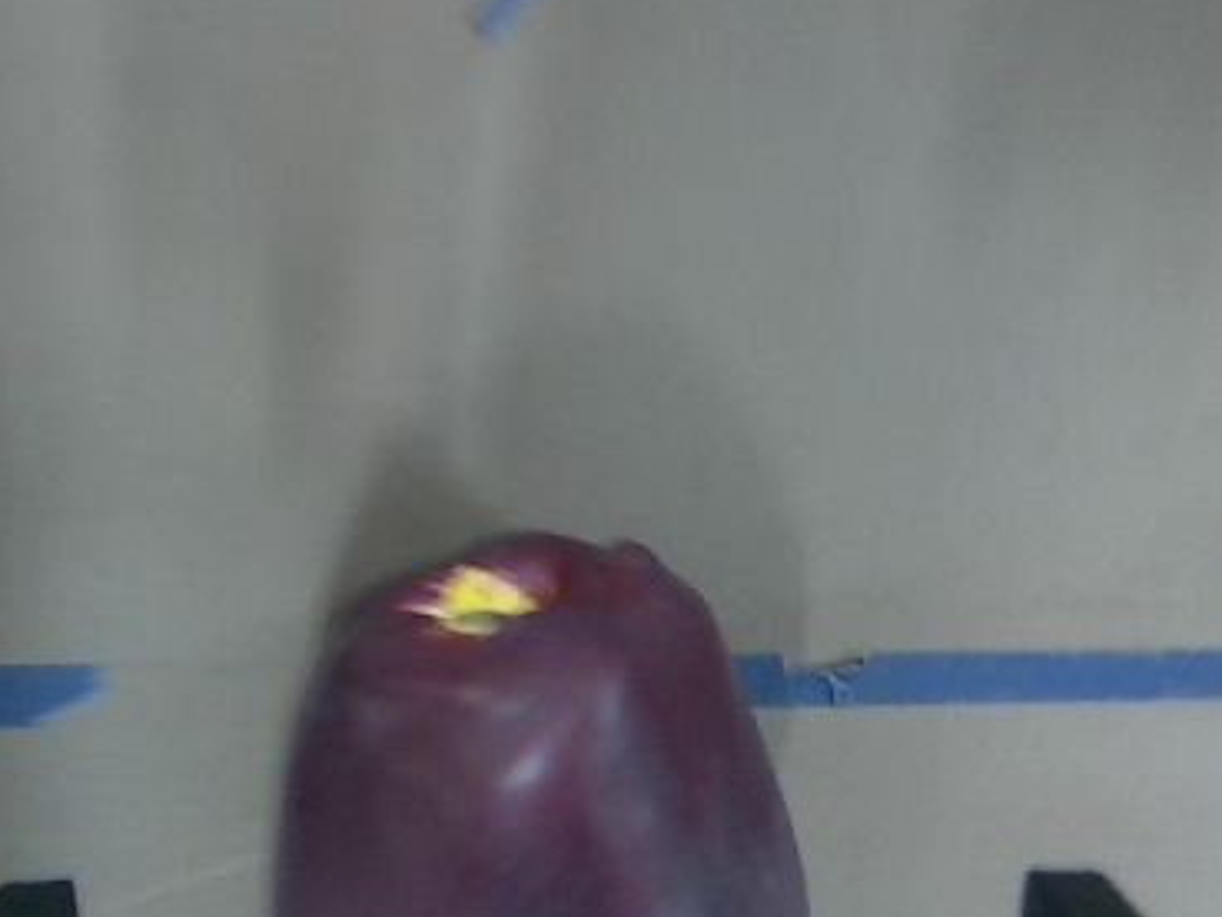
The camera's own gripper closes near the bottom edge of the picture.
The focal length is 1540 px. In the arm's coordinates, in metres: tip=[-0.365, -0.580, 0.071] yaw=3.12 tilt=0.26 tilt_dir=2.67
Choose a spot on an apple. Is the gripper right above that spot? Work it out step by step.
Apple: pixel (546, 885)
Where the gripper would land: (486, 808)
Offset right in the image: about 0.006 m
Offset up in the image: about -0.009 m
Image right, in the arm's axes = (cos(yaw), sin(yaw)) = (cos(3.12), sin(3.12)) = (-1.000, 0.022)
Image up, in the arm's axes = (-sin(yaw), cos(yaw)) = (-0.022, -1.000)
Move = offset right * image right + offset up * image up = 0.006 * (-1.000, 0.022) + (-0.009) * (-0.022, -1.000) = (-0.006, 0.009) m
Goal = tip + move = (-0.365, -0.580) + (-0.006, 0.009) = (-0.371, -0.571) m
Distance to move = sqrt((-0.006)^2 + 0.009^2) = 0.011 m
Lined up (within 0.02 m)? 0.011 < 0.02, so yes
